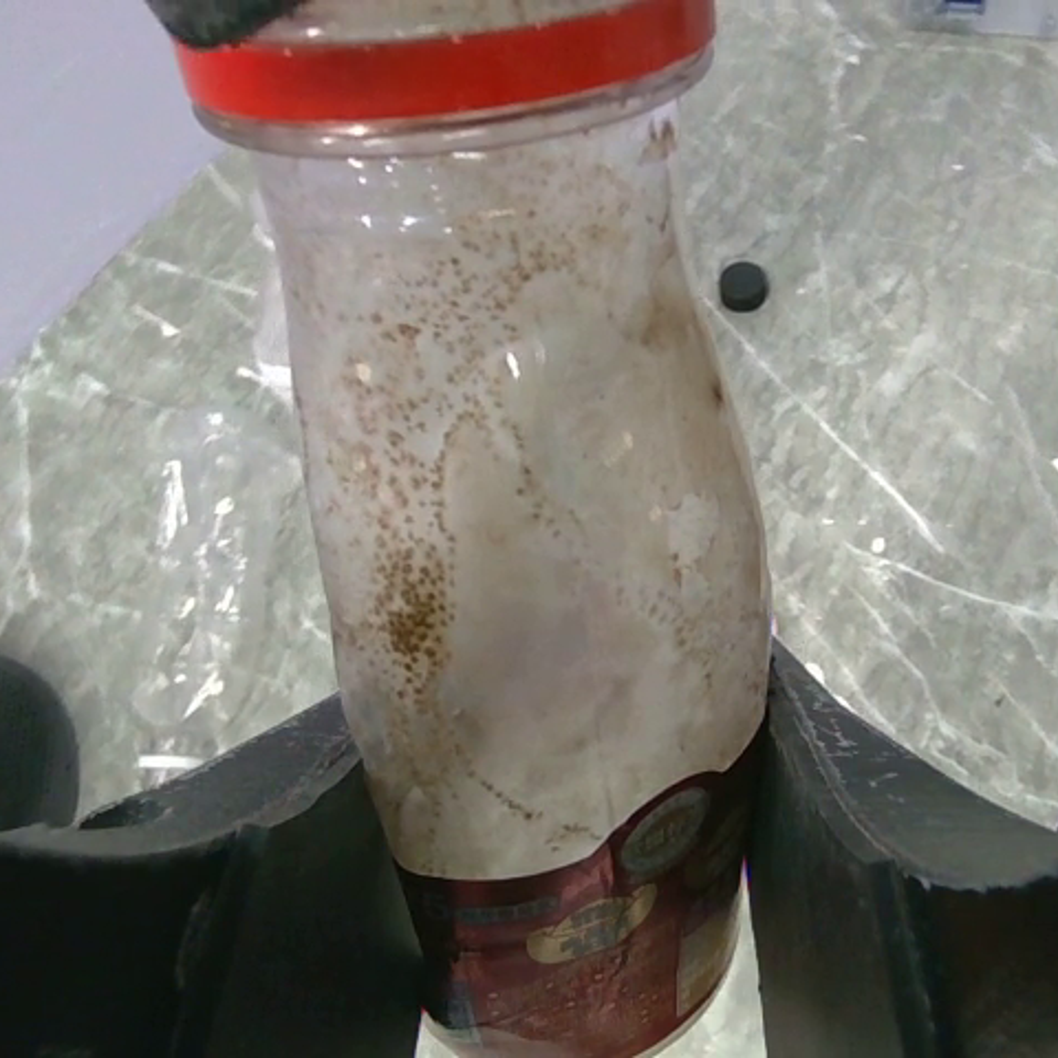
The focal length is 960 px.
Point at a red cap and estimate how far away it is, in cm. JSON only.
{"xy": [505, 67], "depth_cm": 6.4}
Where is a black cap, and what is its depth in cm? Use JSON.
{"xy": [746, 281], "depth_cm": 57.0}
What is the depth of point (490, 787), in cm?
9.1
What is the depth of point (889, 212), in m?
0.586
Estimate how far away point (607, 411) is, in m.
0.081
